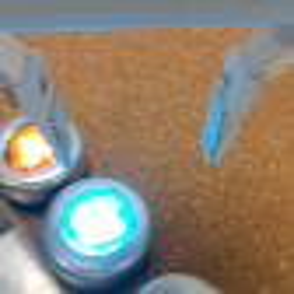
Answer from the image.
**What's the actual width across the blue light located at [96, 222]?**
0.044 metres

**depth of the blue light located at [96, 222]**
0.221 metres

